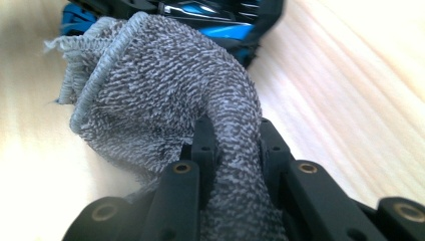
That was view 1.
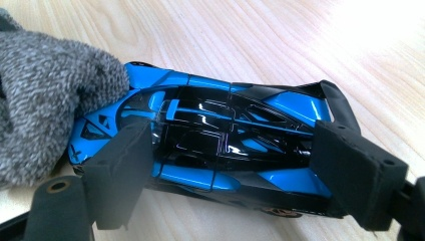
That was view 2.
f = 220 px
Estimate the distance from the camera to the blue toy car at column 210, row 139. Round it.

10 centimetres

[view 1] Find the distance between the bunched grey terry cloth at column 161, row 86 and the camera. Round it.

8 centimetres

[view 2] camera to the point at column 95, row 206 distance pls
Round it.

6 centimetres

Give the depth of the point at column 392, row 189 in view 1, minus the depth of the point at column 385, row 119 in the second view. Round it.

-4 centimetres

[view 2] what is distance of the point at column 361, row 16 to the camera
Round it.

20 centimetres

